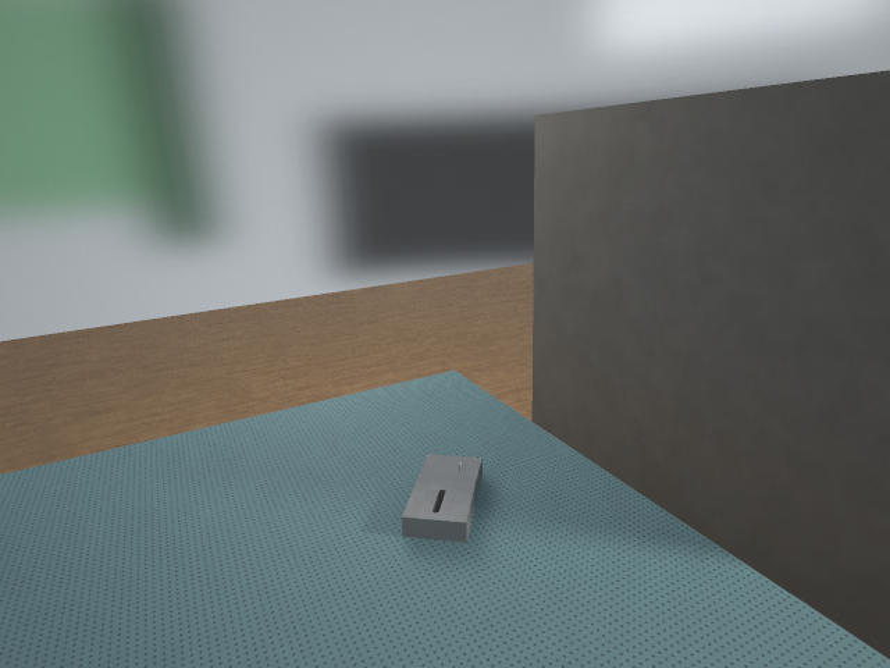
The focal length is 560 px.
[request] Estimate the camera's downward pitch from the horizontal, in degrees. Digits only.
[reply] 18
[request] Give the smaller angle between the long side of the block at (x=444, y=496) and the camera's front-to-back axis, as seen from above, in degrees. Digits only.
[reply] 12
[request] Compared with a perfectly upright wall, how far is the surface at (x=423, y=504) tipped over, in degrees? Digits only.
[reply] 90
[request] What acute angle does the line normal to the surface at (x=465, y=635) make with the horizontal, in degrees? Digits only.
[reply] 90
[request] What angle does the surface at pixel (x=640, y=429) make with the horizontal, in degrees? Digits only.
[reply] 90
